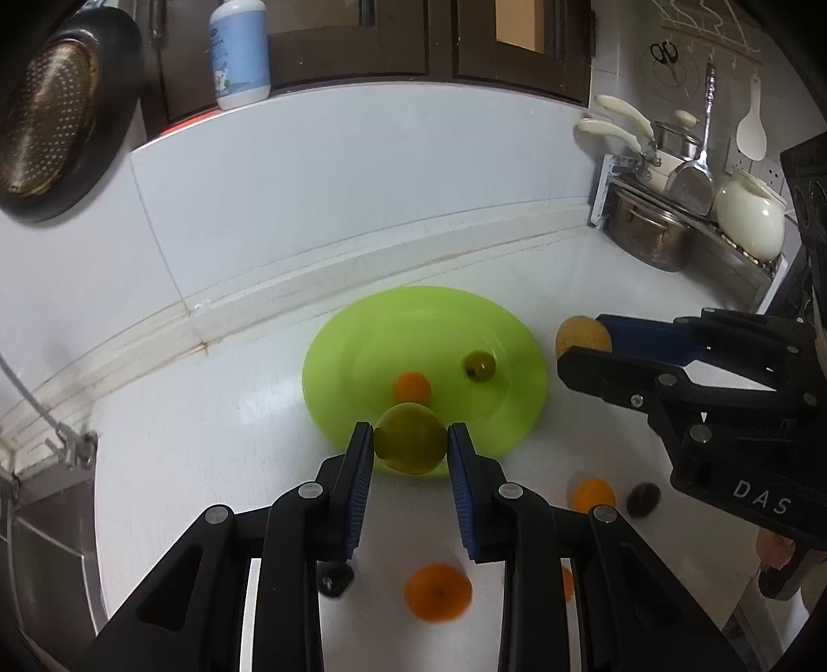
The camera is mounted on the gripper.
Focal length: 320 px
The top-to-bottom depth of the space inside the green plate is 15 mm.
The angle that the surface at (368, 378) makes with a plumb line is 87°.
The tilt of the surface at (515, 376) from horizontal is 18°.
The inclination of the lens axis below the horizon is 43°.
